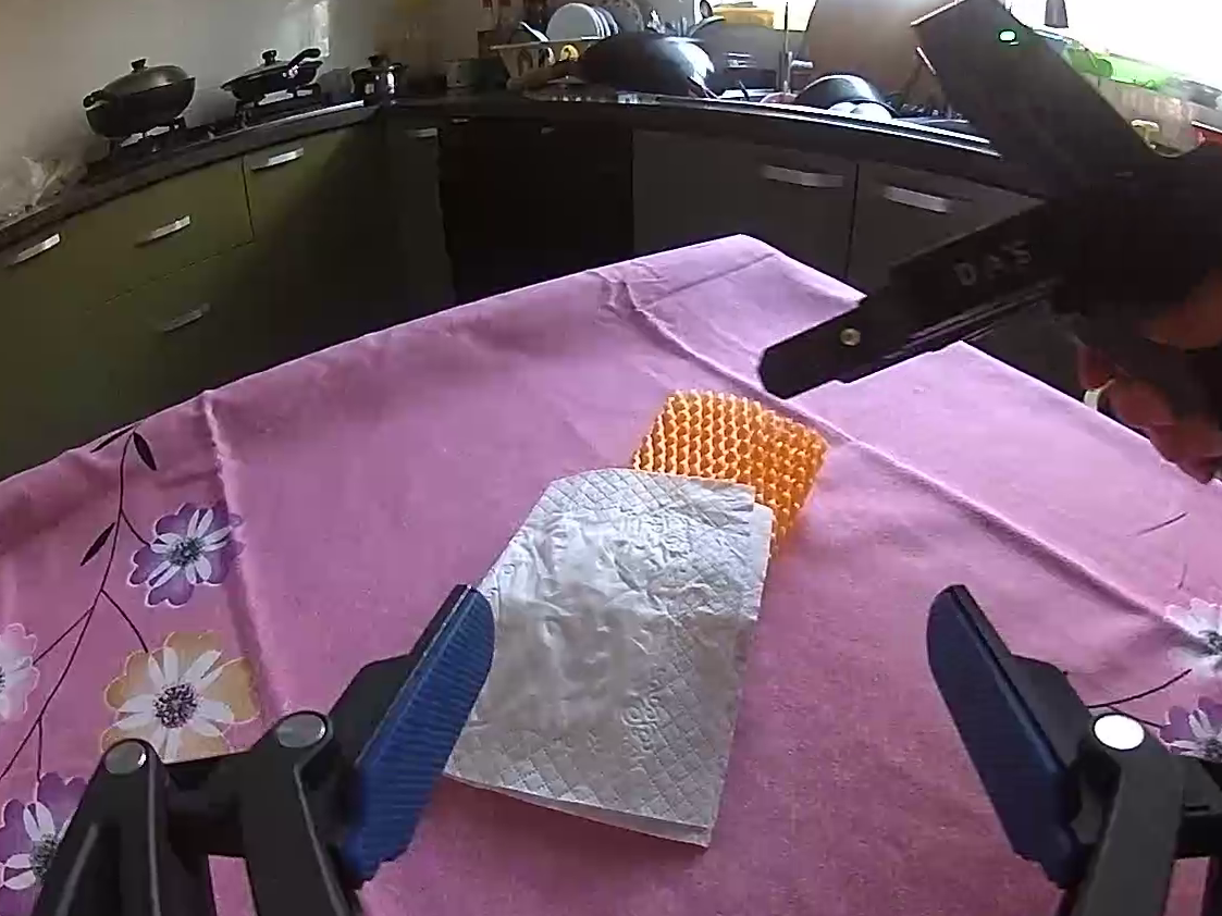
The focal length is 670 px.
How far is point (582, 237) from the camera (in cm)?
118.8
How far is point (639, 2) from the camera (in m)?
1.479
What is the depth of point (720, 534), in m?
0.227
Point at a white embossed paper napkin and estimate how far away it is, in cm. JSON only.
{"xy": [624, 647], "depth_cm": 18.8}
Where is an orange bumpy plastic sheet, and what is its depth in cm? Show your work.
Location: (735, 455)
Opposite edges: (660, 412), (808, 498)
Size in the image = √((808 − 660)² + (498 − 412)²) = 171 px
Physical size ≈ 7.2 cm
Distance from the camera = focal length × physical size ÷ size in the image = 670 × 7.2 ÷ 171 = 28.2 cm
